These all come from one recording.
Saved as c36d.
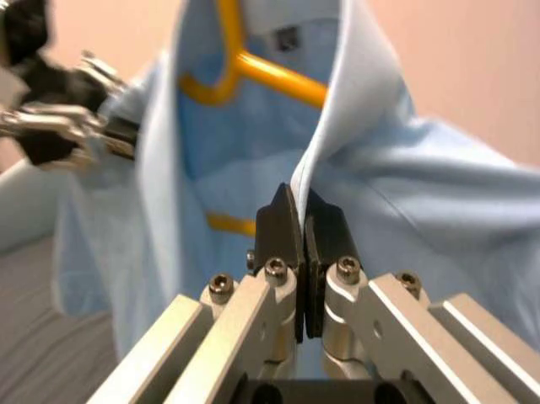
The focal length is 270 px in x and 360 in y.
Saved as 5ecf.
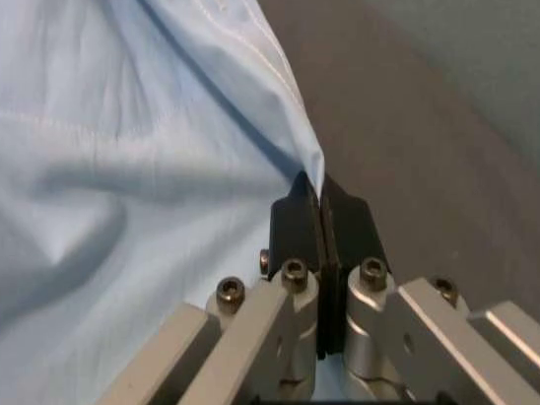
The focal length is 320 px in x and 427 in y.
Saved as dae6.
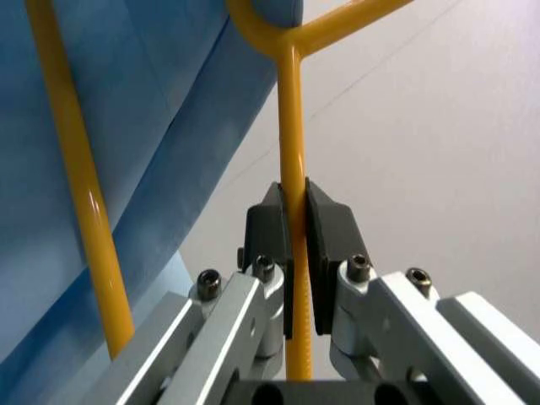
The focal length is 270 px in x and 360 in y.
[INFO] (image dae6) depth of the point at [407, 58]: 639mm
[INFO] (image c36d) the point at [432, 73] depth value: 541mm
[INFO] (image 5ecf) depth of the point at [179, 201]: 165mm
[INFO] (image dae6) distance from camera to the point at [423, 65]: 637mm
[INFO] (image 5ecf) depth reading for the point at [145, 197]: 167mm
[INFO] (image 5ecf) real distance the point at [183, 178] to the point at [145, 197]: 21mm
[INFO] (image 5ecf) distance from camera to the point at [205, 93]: 181mm
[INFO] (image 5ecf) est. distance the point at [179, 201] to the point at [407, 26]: 259mm
